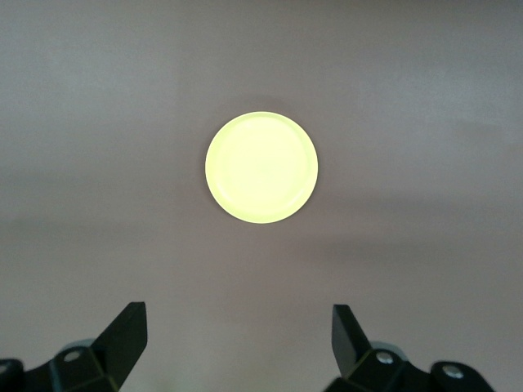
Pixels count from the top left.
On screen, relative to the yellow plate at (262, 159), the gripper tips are lower.
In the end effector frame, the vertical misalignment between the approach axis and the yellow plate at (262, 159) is 0.080 m up.
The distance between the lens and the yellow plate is 0.531 m.
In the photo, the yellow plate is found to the right of the gripper.
